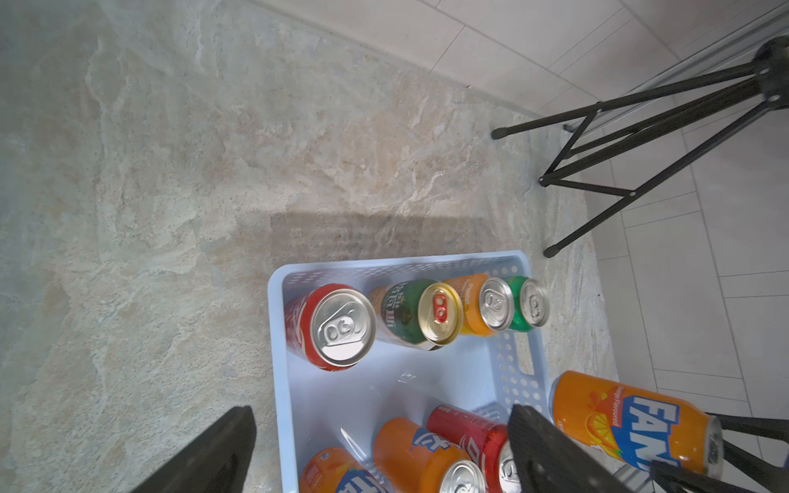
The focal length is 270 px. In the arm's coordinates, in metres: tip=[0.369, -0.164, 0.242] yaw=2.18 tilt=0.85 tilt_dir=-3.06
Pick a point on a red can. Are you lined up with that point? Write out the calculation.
Red can: at (330, 317)
Where the gripper would land if it went straight down: (275, 360)
Gap right in the image: about 0.017 m
Gap up in the image: about 0.035 m
Image right, in the arm's axes = (cos(yaw), sin(yaw)) = (cos(2.18), sin(2.18)) = (-0.572, 0.820)
Image up, in the arm's axes = (-sin(yaw), cos(yaw)) = (-0.820, -0.572)
Move = gap right * image right + gap up * image up = 0.017 * (-0.572, 0.820) + 0.035 * (-0.820, -0.572) = (-0.038, -0.006) m
New position = tip + move = (0.369, -0.164) + (-0.038, -0.006) = (0.331, -0.170) m
Distance to move = sqrt((-0.038)^2 + (-0.006)^2) = 0.038 m
Lined up (within 0.02 m)? 0.038 >= 0.02, so no
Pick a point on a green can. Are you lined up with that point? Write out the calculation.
Green can: at (530, 295)
Where the gripper would land if it went straight down: (275, 360)
Gap right in the image: about 0.256 m
Gap up in the image: about 0.063 m
Image right, in the arm's axes = (cos(yaw), sin(yaw)) = (cos(2.18), sin(2.18)) = (-0.572, 0.820)
Image up, in the arm's axes = (-sin(yaw), cos(yaw)) = (-0.820, -0.572)
Move = gap right * image right + gap up * image up = 0.256 * (-0.572, 0.820) + 0.063 * (-0.820, -0.572) = (-0.198, 0.174) m
New position = tip + move = (0.369, -0.164) + (-0.198, 0.174) = (0.171, 0.010) m
Distance to move = sqrt((-0.198)^2 + 0.174^2) = 0.264 m
Lined up (within 0.02 m)? 0.264 >= 0.02, so no
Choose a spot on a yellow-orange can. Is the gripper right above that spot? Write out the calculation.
Yellow-orange can: at (642, 425)
Where the gripper would land if it went straight down: (275, 360)
Gap right in the image: about 0.281 m
Gap up in the image: about -0.051 m
Image right, in the arm's axes = (cos(yaw), sin(yaw)) = (cos(2.18), sin(2.18)) = (-0.572, 0.820)
Image up, in the arm's axes = (-sin(yaw), cos(yaw)) = (-0.820, -0.572)
Move = gap right * image right + gap up * image up = 0.281 * (-0.572, 0.820) + (-0.051) * (-0.820, -0.572) = (-0.119, 0.260) m
New position = tip + move = (0.369, -0.164) + (-0.119, 0.260) = (0.250, 0.096) m
Distance to move = sqrt((-0.119)^2 + 0.260^2) = 0.286 m
Lined up (within 0.02 m)? 0.286 >= 0.02, so no
